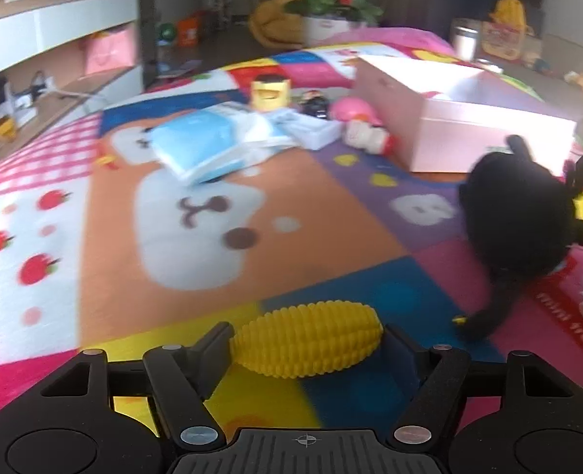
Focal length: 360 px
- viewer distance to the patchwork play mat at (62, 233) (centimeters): 22.0
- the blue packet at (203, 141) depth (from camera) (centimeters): 25.1
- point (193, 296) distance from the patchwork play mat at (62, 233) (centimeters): 12.2
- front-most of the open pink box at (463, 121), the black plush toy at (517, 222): black plush toy
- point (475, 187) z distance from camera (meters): 0.188
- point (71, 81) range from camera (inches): 65.4
